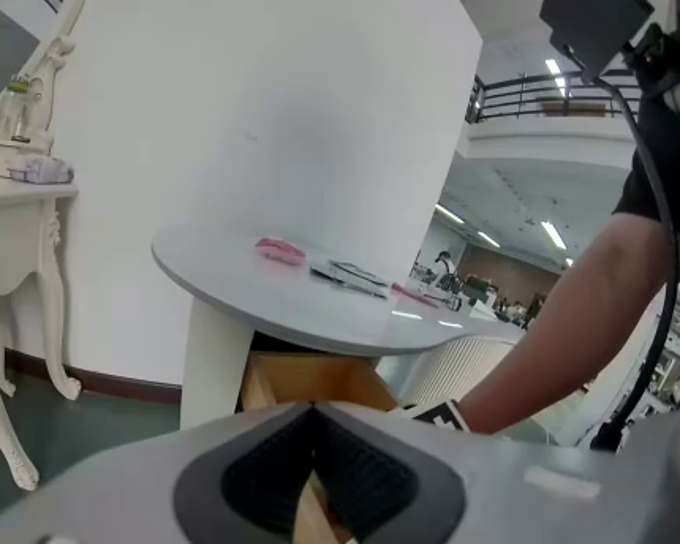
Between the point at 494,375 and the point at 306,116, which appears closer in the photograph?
the point at 494,375

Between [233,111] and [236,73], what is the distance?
0.116m

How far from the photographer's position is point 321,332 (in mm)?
197

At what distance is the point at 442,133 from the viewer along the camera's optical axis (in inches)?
35.14

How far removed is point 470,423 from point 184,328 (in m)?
0.813

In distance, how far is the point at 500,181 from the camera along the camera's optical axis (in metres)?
3.193

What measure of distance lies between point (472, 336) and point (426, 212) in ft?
2.206

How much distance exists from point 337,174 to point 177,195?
19.33 inches

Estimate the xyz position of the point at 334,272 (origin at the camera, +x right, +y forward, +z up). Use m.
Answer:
(-0.010, 0.452, -0.001)

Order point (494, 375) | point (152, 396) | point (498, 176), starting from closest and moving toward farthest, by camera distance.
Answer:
point (494, 375) → point (152, 396) → point (498, 176)

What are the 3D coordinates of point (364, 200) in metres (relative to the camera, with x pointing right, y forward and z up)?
(0.088, 0.833, 0.254)

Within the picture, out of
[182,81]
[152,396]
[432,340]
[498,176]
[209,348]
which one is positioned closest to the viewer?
[432,340]

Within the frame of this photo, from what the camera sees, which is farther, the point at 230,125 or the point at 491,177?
the point at 491,177

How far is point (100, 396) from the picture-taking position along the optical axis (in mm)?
574

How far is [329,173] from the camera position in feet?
2.451

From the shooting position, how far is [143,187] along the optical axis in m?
0.515

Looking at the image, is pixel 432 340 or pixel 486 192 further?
pixel 486 192

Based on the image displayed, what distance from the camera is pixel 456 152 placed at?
2.762m

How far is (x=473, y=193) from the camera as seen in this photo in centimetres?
402.9

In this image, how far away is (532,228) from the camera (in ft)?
13.680

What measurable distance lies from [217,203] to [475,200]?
483.8 cm

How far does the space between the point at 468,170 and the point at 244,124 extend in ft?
11.739

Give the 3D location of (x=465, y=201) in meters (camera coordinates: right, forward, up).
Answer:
(2.562, 4.597, 1.442)
